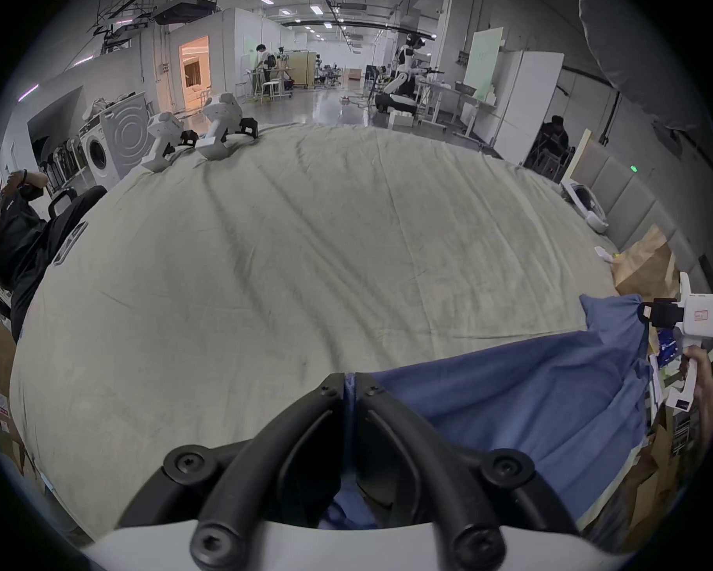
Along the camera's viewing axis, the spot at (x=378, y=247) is 294 millimeters out.
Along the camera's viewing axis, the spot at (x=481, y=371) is 154 millimeters out.
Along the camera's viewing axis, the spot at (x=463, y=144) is 2563 millimeters out.
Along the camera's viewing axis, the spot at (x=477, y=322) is 243 millimeters out.
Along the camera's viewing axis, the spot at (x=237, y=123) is 484 millimeters out.
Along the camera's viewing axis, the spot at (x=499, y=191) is 497 millimeters out.
